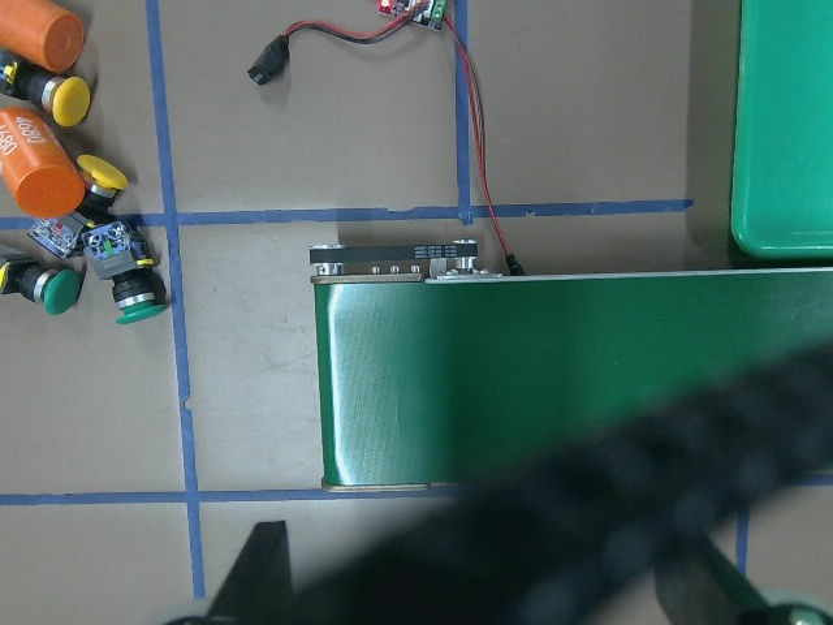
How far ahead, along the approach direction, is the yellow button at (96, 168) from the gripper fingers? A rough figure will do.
32 centimetres
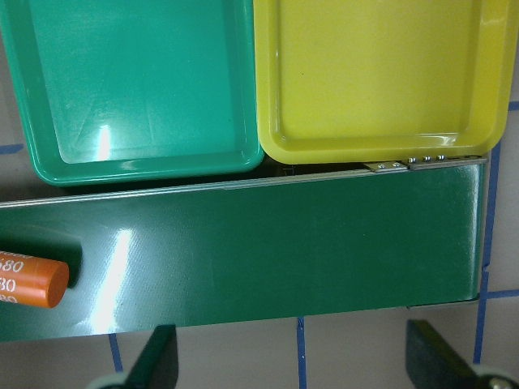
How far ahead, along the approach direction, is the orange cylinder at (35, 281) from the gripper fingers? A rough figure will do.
19 centimetres
